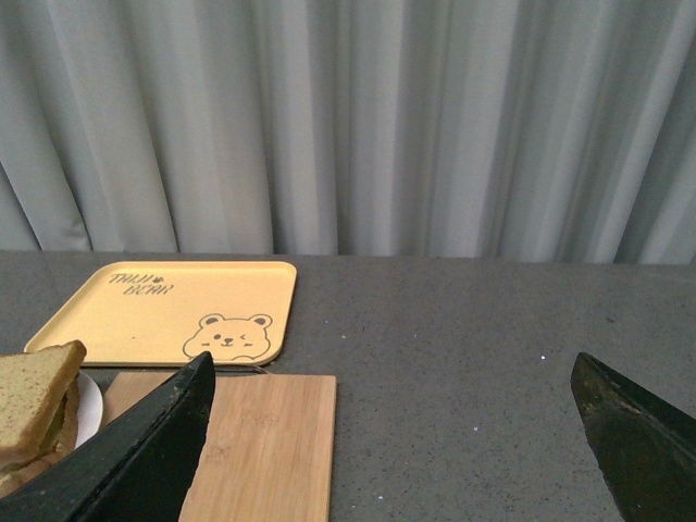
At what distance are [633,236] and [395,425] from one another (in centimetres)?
55.3

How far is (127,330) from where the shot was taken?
55.0 centimetres

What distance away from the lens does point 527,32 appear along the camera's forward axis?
22.54 inches

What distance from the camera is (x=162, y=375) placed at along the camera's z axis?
1.524ft

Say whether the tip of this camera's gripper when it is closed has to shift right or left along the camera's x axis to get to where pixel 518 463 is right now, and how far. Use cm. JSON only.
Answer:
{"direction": "right", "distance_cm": 14.5}

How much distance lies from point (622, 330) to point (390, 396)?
32.7 cm

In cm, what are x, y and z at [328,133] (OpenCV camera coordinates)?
(-2.9, -19.7, 64.2)

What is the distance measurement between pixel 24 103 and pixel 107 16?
7.36 inches

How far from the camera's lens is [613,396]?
0.085 metres

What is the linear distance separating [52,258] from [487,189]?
0.719 meters

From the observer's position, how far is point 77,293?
1.993 feet

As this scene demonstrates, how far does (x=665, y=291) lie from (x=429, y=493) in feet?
1.641

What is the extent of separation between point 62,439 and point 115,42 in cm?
48.8

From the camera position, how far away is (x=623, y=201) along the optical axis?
0.659 meters

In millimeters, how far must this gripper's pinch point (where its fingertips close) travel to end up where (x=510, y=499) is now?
336

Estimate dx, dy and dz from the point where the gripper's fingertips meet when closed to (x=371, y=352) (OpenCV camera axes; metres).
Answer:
(0.019, 0.080, 0.414)

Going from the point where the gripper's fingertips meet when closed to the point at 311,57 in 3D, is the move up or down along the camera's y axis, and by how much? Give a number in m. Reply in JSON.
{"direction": "up", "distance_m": 0.301}

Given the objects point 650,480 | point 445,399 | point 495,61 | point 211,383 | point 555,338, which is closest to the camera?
point 650,480

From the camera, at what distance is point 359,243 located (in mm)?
744

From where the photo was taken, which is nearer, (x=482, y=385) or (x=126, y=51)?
(x=482, y=385)

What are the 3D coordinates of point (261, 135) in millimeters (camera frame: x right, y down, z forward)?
(-130, -196, 646)

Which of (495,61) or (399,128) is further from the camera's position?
(399,128)

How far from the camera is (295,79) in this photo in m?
0.591

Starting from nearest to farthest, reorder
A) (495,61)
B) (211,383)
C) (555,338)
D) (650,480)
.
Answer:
(650,480)
(211,383)
(555,338)
(495,61)

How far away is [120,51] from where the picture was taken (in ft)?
1.873

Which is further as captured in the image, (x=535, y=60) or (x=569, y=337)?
(x=535, y=60)

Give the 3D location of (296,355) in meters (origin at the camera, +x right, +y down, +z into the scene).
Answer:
(-0.062, 0.105, 0.513)
